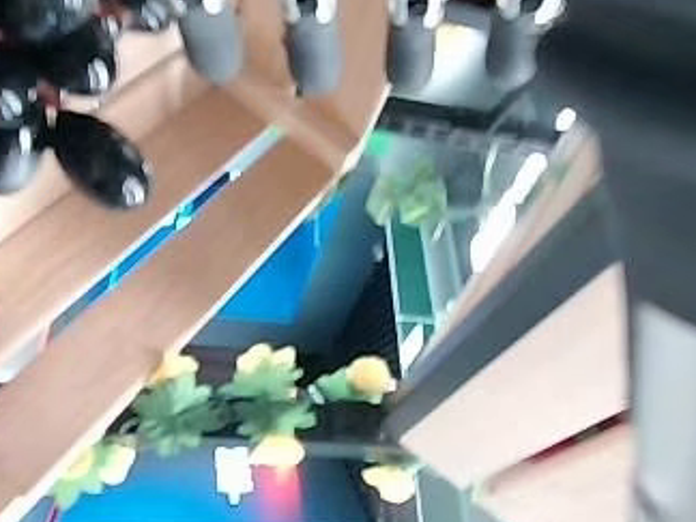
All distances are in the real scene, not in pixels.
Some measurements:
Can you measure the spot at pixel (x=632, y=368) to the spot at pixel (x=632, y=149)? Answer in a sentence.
The real-world distance between the spot at pixel (x=632, y=368) and the spot at pixel (x=632, y=149) is approximately 1.5 inches.
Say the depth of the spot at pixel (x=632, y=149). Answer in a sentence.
The spot at pixel (x=632, y=149) sits 2.5 inches from the camera.
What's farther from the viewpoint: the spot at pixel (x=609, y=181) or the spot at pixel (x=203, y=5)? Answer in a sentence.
Comparing the spot at pixel (x=203, y=5) and the spot at pixel (x=609, y=181), the more distant object is the spot at pixel (x=203, y=5).
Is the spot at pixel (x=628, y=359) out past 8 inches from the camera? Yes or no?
no
